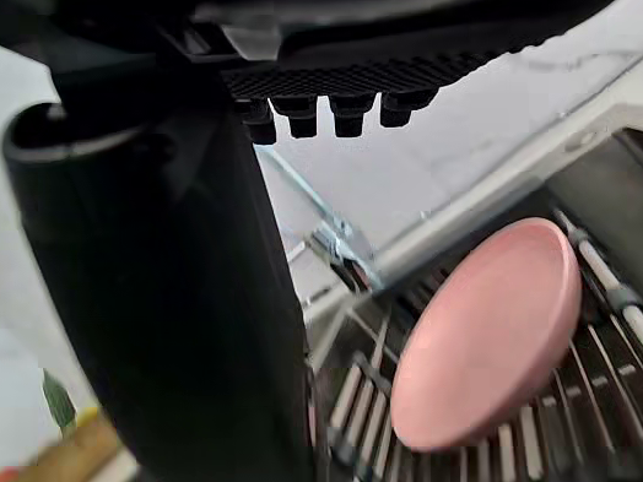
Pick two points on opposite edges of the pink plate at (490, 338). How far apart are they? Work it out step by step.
True size ~ 16.4 cm
Endpoints: (408, 447), (566, 240)
Size in the image = sqrt((566 - 408)**2 + (447 - 240)**2) = 260 px
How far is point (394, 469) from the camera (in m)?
0.254
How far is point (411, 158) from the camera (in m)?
0.524
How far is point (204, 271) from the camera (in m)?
0.051
